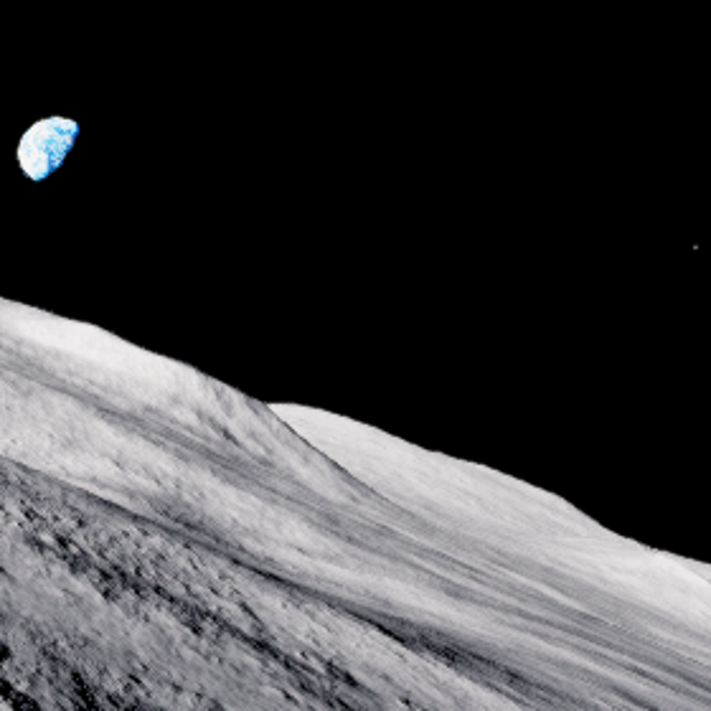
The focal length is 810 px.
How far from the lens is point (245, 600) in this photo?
1573 inches

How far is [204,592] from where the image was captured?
37.7 meters

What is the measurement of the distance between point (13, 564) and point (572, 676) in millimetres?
52373

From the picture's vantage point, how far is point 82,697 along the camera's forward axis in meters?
19.1

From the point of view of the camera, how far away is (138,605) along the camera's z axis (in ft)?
99.9

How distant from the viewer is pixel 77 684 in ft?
65.3

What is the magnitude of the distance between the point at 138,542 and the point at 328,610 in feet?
39.8

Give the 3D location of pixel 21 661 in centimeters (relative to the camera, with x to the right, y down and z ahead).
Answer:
(-882, 821, 1975)

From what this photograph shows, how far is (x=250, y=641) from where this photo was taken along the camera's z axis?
32.7m

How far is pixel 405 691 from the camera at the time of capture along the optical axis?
35726 mm

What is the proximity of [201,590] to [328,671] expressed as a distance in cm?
792

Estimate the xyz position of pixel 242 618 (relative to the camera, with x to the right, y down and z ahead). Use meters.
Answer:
(-5.31, 12.12, 36.01)

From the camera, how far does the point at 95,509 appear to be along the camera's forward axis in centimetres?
4719

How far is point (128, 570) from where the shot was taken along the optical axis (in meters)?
35.5

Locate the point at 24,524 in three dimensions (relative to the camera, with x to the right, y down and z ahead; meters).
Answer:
(-15.51, 8.09, 35.24)

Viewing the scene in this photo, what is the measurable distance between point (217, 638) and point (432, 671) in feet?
52.2

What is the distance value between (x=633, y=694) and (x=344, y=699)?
4888 centimetres
